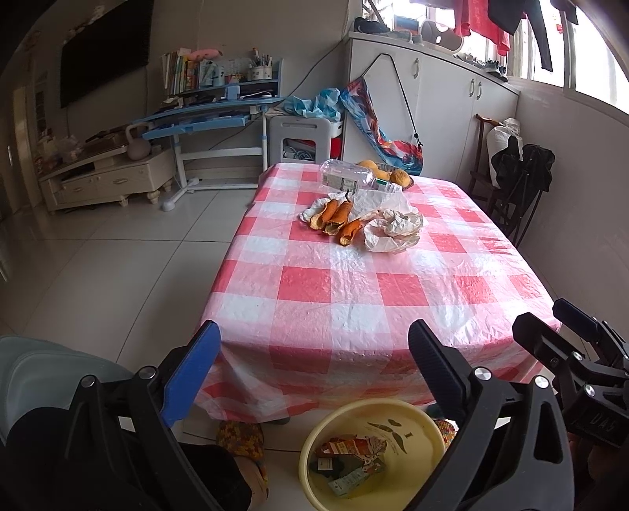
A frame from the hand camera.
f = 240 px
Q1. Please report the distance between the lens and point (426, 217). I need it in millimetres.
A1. 416 mm

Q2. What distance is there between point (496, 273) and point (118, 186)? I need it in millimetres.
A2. 1899 mm

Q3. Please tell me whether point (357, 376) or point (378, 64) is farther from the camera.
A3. point (378, 64)

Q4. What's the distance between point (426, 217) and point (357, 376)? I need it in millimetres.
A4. 318 mm

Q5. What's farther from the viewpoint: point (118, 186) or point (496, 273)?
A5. point (118, 186)

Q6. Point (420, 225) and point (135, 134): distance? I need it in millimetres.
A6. 1633 mm

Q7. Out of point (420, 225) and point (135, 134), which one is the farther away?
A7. point (135, 134)

